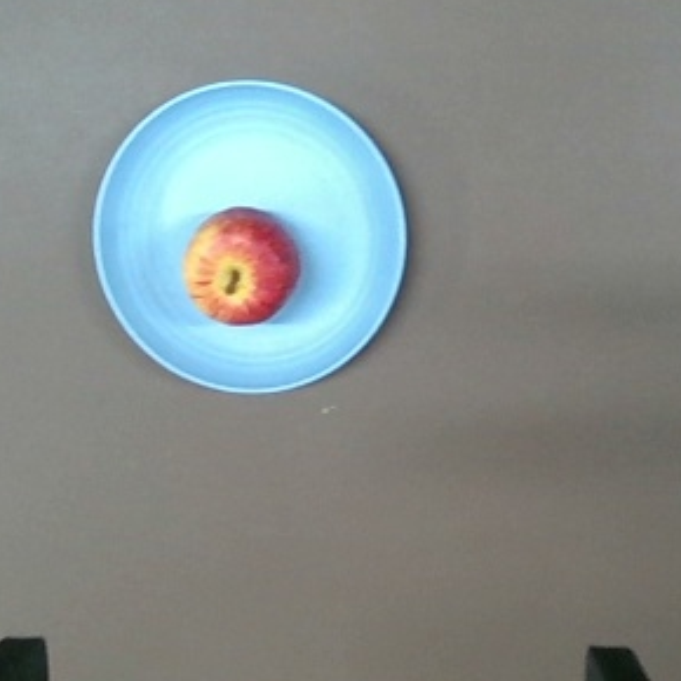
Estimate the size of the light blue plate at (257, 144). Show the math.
True span ≈ 20.1 cm
Edges: (95, 237), (405, 237)
Span in the image = 405 - 95 = 310 px
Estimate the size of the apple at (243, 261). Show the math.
True span ≈ 7.0 cm
Edges: (216, 317), (267, 214)
Span in the image = sqrt((267 - 216)^2 + (317 - 214)^2) = 115 px
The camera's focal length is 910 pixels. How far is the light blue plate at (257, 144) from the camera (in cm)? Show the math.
Depth = focal length * true span / span in the image = 910 * 20.1 / 310 = 59.0 cm
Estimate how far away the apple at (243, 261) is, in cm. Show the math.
Depth = focal length * true span / span in the image = 910 * 7.0 / 115 = 55.4 cm
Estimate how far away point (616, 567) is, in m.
0.644
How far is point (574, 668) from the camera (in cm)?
65.9
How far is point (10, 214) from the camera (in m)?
0.608
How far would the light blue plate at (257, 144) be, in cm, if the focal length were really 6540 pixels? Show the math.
Depth = focal length * true span / span in the image = 6540 * 20.1 / 310 = 424.0 cm
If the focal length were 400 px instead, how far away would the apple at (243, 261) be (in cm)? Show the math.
Depth = focal length * true span / span in the image = 400 * 7.0 / 115 = 24.3 cm
